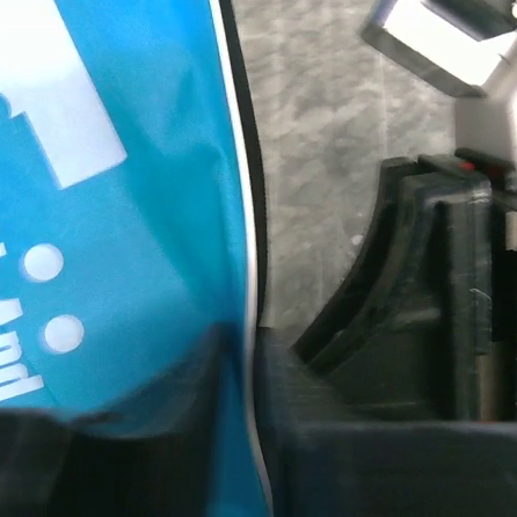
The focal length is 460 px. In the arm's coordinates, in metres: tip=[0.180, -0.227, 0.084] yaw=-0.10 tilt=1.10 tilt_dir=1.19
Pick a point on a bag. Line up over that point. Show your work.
Bag: at (79, 225)
Going straight down, the gripper lands at: (243, 335)
Gap right in the picture: about -0.050 m
Gap up in the picture: about 0.039 m
Picture right, in the arm's axes = (cos(yaw), sin(yaw)) = (cos(-0.10), sin(-0.10)) = (0.995, -0.100)
Picture up, in the arm's axes = (-sin(yaw), cos(yaw)) = (0.100, 0.995)
Move = gap right * picture right + gap up * picture up = -0.050 * (0.995, -0.100) + 0.039 * (0.100, 0.995) = (-0.046, 0.044) m
Target = tip + move = (0.180, -0.227) + (-0.046, 0.044) = (0.134, -0.183) m
Length of the move = sqrt((-0.046)^2 + 0.044^2) = 0.064 m
Already lined up (within 0.02 m)? 0.064 >= 0.02, so no
